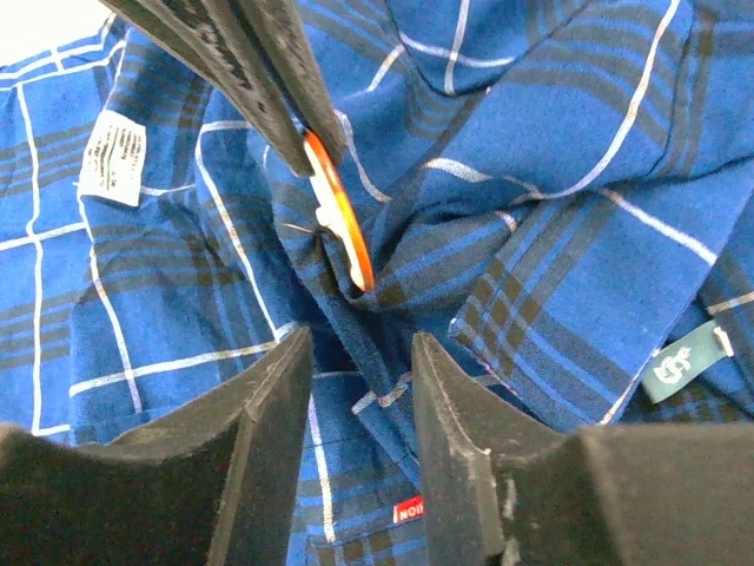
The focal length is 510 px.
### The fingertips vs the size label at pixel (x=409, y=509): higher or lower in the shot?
Higher

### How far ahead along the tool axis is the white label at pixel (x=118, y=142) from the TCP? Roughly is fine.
0.13 m

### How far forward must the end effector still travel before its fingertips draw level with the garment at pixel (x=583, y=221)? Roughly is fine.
0.04 m

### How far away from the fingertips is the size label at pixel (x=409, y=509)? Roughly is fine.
0.08 m

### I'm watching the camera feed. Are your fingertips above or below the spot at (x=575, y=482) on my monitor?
Above

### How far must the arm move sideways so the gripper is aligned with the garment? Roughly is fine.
Right: 0.07 m

